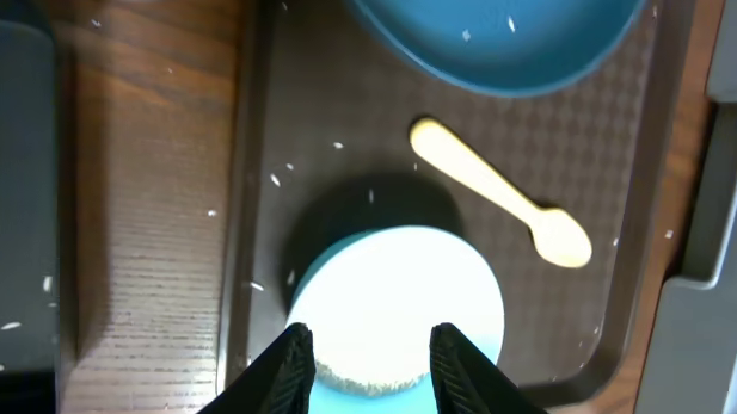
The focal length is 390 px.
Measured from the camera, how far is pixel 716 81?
0.307m

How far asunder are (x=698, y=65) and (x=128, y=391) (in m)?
0.452

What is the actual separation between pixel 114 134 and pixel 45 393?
126mm

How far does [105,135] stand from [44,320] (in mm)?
90

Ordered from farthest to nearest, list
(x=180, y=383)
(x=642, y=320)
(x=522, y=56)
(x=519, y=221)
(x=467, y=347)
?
(x=642, y=320) > (x=519, y=221) > (x=522, y=56) > (x=180, y=383) > (x=467, y=347)

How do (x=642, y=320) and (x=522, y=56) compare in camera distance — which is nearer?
(x=522, y=56)

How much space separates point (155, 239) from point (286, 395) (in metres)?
0.146

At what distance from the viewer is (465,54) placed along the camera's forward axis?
8.87 inches

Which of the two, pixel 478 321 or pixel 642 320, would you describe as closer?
pixel 478 321

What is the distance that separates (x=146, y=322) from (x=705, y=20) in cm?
44.3

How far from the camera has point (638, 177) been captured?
29.2 centimetres

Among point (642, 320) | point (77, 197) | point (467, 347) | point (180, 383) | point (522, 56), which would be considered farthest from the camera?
point (642, 320)

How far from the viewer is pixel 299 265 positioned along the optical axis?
0.215 m

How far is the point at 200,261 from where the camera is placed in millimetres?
200

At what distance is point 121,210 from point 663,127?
1.189 feet

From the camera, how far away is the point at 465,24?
0.226m

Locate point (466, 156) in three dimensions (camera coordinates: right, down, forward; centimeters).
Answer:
(5.8, -3.0, 23.2)

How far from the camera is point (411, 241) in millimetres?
193

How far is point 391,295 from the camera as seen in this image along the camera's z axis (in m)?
0.224

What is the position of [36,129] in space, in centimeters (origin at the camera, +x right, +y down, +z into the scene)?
(-14.5, -3.4, 16.7)

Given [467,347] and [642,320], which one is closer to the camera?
[467,347]

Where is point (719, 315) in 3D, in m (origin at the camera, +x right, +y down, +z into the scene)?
(0.267, 0.083, 0.292)

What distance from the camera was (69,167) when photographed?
6.85 inches
